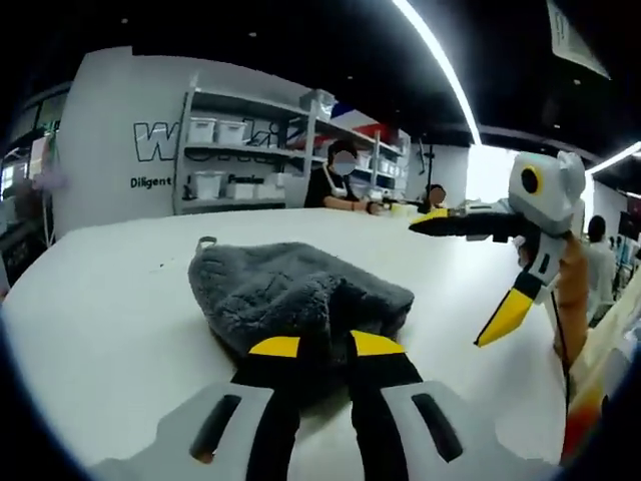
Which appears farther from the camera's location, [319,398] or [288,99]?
[288,99]

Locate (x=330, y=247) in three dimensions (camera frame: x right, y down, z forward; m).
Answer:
(0.013, 0.015, 0.530)

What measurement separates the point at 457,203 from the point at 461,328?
18.318 feet

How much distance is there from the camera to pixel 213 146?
1.625 metres

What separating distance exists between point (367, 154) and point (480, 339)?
3895 mm

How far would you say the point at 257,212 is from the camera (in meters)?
0.989

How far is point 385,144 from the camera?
3.539m

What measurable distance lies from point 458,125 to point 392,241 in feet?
16.372

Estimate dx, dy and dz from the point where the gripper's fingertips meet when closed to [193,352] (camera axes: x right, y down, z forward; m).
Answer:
(-0.120, 0.053, 0.027)

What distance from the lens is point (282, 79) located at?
249.0 cm

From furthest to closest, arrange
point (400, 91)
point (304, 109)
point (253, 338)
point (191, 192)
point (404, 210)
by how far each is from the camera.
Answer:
point (400, 91)
point (304, 109)
point (191, 192)
point (404, 210)
point (253, 338)

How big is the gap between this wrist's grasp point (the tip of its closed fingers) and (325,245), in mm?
420

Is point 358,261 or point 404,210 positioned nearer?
point 358,261

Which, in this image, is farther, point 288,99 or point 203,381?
point 288,99

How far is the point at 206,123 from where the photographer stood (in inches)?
60.60

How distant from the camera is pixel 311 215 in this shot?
3.297 feet

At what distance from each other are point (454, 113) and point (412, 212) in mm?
3750

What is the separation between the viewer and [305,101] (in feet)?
8.258

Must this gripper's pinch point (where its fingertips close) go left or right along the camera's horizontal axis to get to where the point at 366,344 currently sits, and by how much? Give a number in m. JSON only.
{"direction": "right", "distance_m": 0.023}

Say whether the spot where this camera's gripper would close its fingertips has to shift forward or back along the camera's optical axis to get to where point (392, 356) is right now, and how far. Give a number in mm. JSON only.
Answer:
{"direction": "back", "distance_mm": 44}

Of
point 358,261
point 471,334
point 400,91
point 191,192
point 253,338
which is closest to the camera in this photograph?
point 253,338

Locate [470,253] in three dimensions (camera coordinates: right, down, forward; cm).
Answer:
(48.4, 4.0, 58.8)

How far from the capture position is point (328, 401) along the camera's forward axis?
0.417 ft

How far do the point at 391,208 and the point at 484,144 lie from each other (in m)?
4.908

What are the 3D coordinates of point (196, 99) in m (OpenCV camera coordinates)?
(-1.322, -1.457, 1.535)

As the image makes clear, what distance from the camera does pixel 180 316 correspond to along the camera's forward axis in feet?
0.641

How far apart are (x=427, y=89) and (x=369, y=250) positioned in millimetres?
3713
